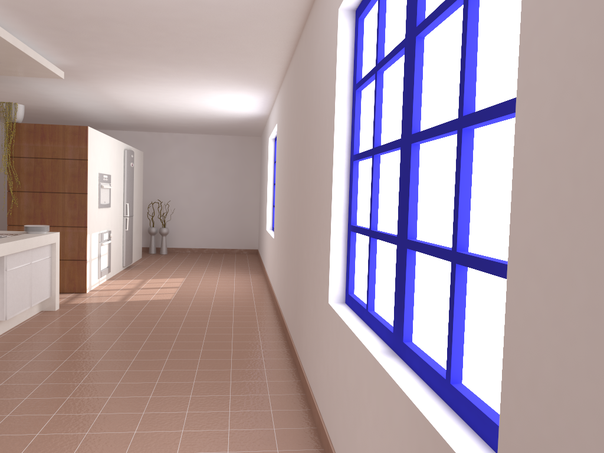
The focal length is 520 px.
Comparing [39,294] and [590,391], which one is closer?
[590,391]

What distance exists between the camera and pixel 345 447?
84.0 inches

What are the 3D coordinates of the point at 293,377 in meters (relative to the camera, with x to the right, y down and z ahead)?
(-0.06, 1.03, 3.57)

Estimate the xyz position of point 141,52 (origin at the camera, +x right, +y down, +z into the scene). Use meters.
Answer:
(-1.46, -1.58, 4.75)

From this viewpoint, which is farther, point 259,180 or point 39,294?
point 259,180

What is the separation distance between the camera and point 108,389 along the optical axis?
3262 millimetres

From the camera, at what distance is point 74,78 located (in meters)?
5.90

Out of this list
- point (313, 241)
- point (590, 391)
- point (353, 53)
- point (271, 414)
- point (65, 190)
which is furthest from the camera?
point (65, 190)

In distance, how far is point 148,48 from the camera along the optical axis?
181 inches

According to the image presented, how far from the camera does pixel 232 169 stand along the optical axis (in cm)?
1109

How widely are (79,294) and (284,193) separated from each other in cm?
287

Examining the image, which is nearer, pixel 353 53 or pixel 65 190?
pixel 353 53

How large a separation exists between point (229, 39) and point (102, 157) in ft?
11.2

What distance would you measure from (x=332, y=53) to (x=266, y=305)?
3738mm

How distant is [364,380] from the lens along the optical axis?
1.85 meters

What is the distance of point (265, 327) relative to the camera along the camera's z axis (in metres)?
4.92

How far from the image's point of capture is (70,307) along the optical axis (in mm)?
5535

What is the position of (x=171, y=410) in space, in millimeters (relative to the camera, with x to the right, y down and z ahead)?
(-739, 1043, 2971)

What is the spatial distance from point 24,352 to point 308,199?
2.46 m

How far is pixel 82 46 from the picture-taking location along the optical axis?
4613mm

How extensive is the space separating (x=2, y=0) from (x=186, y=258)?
22.8ft

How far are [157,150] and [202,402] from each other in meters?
8.56

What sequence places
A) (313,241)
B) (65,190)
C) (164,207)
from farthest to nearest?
(164,207) > (65,190) > (313,241)
